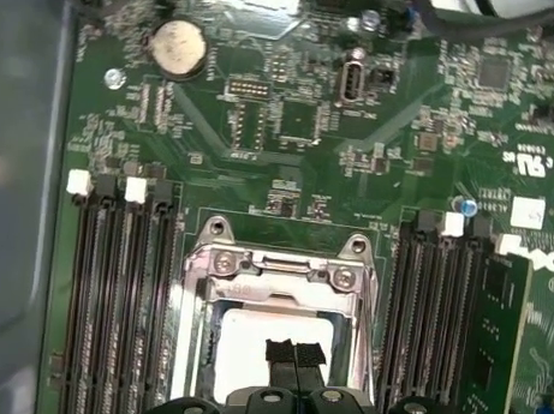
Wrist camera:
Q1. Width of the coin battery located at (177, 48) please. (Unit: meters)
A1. 0.023 meters

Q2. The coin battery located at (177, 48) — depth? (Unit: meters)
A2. 0.177 meters

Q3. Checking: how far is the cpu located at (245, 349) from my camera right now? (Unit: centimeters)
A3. 17.9 centimeters

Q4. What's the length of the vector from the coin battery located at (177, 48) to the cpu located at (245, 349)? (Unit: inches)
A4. 4.6 inches

